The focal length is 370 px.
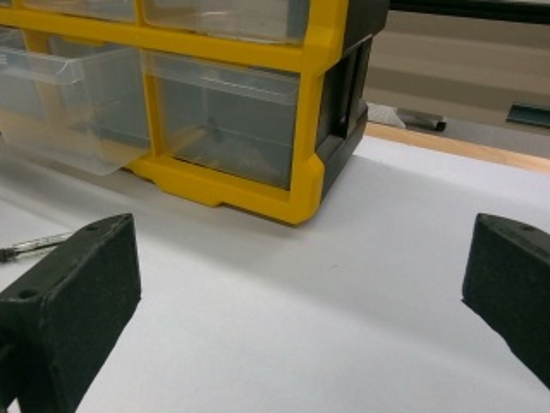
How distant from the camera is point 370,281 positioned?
0.746 feet

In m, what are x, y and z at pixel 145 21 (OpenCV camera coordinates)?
(-0.085, -0.121, 0.242)

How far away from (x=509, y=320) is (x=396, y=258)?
0.166 meters

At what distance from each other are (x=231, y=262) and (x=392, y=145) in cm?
23.7

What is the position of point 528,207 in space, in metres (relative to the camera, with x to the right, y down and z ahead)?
(0.204, 0.001, 0.302)

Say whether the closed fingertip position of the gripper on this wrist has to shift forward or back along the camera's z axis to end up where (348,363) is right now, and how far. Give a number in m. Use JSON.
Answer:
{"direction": "forward", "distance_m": 0.068}

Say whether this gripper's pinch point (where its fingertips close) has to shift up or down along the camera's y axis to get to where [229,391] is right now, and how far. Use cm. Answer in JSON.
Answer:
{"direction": "down", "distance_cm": 7.6}

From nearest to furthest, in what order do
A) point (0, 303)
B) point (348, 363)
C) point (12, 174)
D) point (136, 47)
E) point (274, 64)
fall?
point (0, 303)
point (348, 363)
point (274, 64)
point (136, 47)
point (12, 174)

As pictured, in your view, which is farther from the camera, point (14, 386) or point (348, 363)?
point (348, 363)

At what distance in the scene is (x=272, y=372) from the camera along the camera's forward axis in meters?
0.175

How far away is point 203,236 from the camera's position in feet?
0.837

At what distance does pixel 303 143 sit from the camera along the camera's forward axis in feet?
0.744

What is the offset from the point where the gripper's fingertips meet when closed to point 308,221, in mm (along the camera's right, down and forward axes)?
(18, 4, 163)

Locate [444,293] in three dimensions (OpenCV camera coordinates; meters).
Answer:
(0.100, 0.051, 0.221)

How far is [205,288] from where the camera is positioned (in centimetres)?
21.7

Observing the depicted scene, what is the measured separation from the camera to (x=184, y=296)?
0.210 metres

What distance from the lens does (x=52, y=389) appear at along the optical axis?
0.062m

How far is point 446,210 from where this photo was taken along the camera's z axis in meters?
0.294

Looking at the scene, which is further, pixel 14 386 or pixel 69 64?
pixel 69 64

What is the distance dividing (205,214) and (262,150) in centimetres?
6.4

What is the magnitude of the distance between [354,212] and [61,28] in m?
0.258

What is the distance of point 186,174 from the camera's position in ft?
0.910

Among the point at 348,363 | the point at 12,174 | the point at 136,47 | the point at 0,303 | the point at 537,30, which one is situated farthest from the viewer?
the point at 537,30

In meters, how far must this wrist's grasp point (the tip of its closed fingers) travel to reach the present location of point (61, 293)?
0.066

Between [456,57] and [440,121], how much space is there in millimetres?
711

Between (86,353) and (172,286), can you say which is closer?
(86,353)

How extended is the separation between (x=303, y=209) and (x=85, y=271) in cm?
18.4
